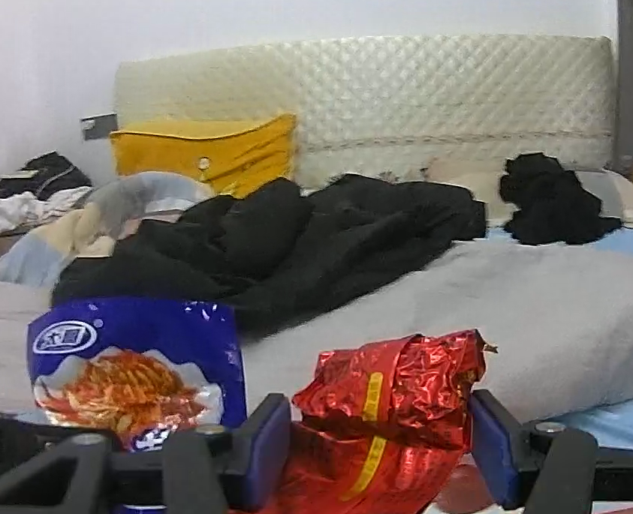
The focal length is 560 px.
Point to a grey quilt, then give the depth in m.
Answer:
[555,304], 0.736 m

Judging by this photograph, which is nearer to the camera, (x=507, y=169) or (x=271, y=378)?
(x=271, y=378)

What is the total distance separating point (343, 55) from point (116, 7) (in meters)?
0.909

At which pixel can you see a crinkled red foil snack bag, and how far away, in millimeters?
(390, 401), 129 millimeters

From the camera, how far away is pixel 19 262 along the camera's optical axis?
1252 mm

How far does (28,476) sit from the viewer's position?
0.248 ft

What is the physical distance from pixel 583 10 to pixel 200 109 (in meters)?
1.440

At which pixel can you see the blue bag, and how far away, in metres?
[142,364], 0.231 metres

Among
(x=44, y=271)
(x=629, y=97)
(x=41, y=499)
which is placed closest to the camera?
(x=41, y=499)

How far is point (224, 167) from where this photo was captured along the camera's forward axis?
1808 mm

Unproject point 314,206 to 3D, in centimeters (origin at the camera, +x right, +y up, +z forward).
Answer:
(-0.5, 9.2, 101.1)

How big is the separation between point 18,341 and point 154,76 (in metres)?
1.348

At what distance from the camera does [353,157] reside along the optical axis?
6.231 ft

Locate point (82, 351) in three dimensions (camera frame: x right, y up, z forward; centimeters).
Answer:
(-10.1, -3.9, 22.2)

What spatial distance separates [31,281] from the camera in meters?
1.215

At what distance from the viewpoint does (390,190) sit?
1105 millimetres

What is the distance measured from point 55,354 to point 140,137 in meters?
1.754

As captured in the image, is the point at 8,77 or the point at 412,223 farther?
the point at 8,77

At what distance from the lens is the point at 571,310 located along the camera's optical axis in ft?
2.313

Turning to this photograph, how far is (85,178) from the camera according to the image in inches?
81.22
